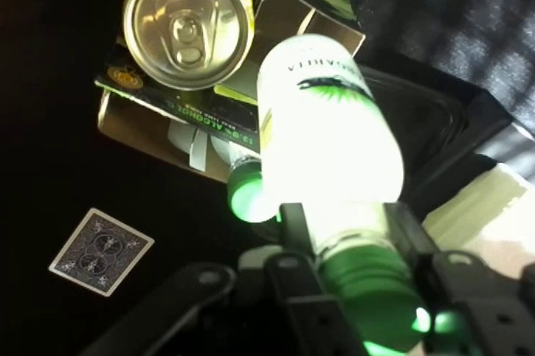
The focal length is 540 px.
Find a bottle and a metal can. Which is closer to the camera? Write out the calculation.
Bottle: at (329, 148), depth: about 17.1 cm
Metal can: at (188, 23), depth: about 22.7 cm
Depths: 17.1 < 22.7
Closer: bottle
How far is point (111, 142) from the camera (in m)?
0.441
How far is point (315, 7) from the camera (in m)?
0.267
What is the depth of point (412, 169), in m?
0.448
